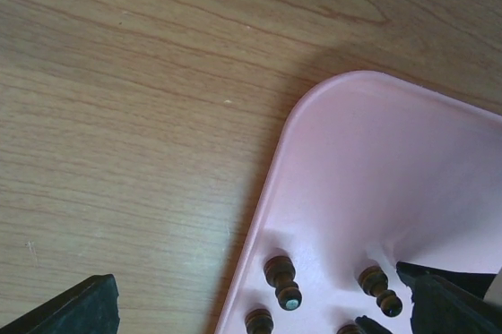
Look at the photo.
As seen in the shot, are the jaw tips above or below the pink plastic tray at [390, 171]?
Below
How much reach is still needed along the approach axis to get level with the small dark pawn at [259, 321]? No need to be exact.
6 centimeters
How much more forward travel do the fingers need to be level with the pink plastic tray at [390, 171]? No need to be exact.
9 centimeters
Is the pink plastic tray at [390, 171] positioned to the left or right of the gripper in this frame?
Right
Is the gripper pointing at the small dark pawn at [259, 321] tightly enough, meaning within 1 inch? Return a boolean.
False
